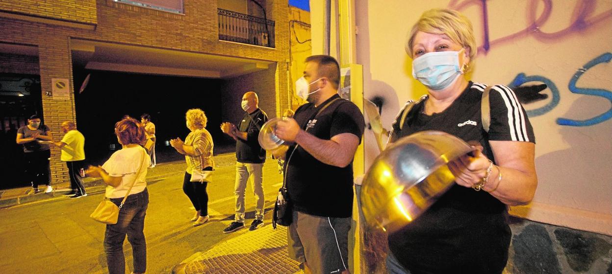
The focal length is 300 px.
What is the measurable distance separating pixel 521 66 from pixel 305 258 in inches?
86.4

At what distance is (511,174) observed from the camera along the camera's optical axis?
107cm

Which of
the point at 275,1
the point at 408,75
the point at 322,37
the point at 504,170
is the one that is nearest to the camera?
the point at 504,170

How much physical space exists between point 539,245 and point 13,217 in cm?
862

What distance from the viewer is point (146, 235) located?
16.0 feet

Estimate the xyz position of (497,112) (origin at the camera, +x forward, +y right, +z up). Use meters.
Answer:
(1.18, 0.76, 0.10)

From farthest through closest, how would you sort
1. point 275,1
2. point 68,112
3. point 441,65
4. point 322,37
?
point 275,1
point 68,112
point 322,37
point 441,65

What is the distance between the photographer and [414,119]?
1.57m

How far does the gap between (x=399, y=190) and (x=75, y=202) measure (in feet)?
27.8

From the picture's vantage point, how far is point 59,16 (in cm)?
890

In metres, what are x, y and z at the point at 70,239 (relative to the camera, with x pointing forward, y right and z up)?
(4.80, -3.82, -1.66)

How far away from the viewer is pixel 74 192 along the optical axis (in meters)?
7.66

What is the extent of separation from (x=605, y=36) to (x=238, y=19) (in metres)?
15.1

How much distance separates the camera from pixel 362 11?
3.32m

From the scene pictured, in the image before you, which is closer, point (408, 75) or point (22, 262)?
point (408, 75)

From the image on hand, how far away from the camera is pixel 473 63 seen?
1.46m

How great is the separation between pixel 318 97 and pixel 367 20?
1481 mm

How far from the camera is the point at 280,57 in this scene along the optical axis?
1516 cm

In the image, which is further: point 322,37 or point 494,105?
point 322,37

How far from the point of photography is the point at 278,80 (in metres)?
15.1

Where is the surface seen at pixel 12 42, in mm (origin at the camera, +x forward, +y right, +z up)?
(8797, -8693, 2801)

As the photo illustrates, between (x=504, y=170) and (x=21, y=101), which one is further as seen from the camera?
(x=21, y=101)

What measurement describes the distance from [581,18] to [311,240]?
235 cm
